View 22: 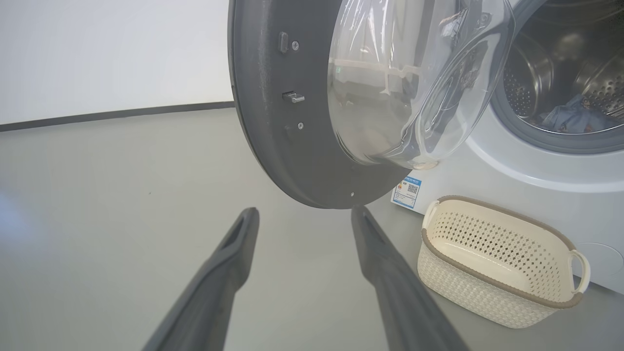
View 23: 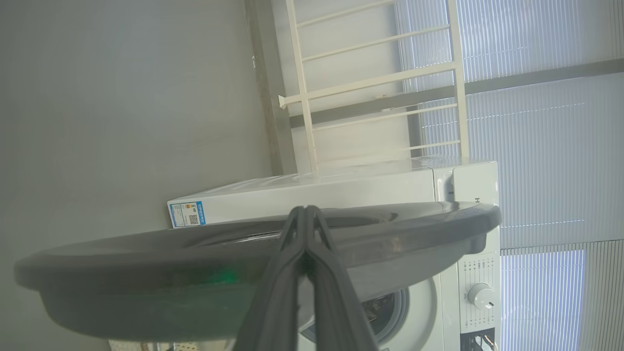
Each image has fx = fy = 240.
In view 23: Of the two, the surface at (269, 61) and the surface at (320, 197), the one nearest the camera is the surface at (320, 197).
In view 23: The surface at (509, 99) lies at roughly 104 centimetres from the camera.
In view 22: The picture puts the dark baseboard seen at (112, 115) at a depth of 151 centimetres.
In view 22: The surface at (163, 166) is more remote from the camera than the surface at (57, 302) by 50 centimetres.
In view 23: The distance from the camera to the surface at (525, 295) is 112 centimetres.
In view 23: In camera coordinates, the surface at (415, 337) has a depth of 53 centimetres.
